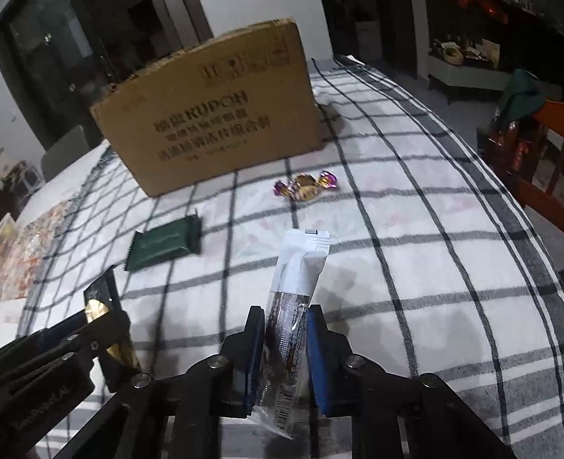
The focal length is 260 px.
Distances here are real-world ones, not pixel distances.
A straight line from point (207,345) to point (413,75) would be one hundred twenty inches long.
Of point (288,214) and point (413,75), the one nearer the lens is point (288,214).
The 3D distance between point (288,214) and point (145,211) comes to eight inches.
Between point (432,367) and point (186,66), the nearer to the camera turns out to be point (432,367).
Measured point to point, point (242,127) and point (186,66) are four inches apart.
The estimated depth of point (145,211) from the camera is twelve inches.
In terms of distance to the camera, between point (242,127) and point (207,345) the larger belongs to point (242,127).
